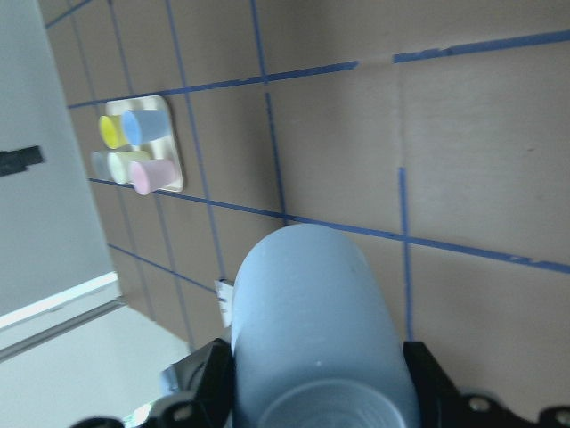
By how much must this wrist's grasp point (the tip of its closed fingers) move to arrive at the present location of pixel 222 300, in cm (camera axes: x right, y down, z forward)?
(-16.7, 14.8, 83.4)

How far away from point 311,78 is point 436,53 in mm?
194

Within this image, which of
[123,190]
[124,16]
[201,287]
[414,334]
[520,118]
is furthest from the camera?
[123,190]

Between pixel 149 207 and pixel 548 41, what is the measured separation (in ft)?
3.227

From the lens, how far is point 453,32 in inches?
17.79

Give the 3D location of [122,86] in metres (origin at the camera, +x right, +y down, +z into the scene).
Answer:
(-0.408, -0.316, 1.028)

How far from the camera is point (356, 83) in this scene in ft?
1.829

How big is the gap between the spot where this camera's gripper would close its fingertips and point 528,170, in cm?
38.7

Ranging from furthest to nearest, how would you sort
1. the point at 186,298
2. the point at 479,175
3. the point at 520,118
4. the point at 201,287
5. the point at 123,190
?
1. the point at 123,190
2. the point at 186,298
3. the point at 201,287
4. the point at 479,175
5. the point at 520,118

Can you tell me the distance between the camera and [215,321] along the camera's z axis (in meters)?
1.071

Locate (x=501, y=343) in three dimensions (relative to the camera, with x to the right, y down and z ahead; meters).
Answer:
(0.272, 0.164, 0.523)

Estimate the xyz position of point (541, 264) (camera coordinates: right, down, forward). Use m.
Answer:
(0.284, 0.056, 0.460)

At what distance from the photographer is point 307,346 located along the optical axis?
11.6 cm

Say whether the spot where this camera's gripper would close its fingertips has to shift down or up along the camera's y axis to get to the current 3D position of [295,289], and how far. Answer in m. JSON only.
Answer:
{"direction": "up", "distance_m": 0.032}

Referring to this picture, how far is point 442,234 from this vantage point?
1.756 ft

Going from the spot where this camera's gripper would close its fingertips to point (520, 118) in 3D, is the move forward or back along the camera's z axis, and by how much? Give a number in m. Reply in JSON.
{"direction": "forward", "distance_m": 0.271}

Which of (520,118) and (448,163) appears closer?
(520,118)

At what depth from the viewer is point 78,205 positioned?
1672 mm

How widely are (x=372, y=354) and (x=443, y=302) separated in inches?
19.51

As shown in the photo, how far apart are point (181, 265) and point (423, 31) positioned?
0.847 metres

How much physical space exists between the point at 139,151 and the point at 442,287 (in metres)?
0.776

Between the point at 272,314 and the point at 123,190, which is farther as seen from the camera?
the point at 123,190

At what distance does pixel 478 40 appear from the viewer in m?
0.436

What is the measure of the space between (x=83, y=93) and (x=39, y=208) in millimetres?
589

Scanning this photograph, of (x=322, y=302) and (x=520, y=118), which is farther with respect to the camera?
(x=520, y=118)

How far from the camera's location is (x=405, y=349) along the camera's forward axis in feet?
0.493

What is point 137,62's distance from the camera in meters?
0.944
